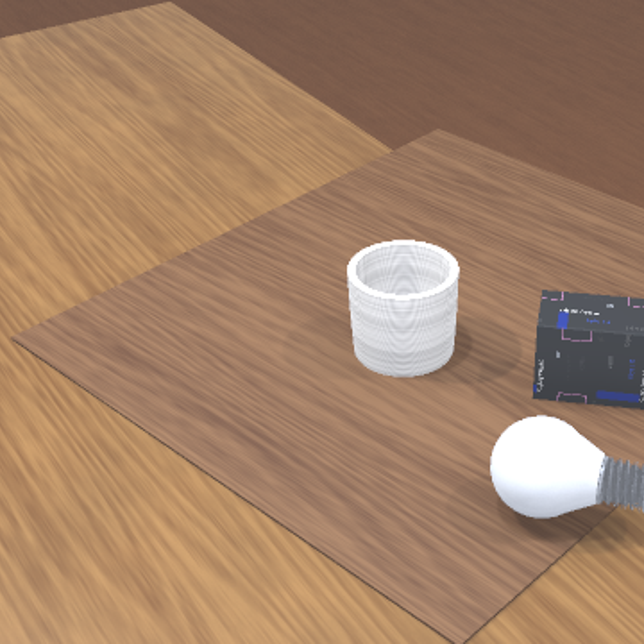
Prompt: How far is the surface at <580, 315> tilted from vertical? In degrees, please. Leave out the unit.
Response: 90

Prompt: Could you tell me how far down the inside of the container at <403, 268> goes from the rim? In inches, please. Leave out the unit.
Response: 2.2

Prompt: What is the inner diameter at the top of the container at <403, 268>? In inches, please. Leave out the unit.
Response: 2.3

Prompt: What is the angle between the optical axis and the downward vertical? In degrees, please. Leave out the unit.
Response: 56

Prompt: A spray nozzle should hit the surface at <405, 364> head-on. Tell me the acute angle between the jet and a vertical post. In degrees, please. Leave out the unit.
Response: 87

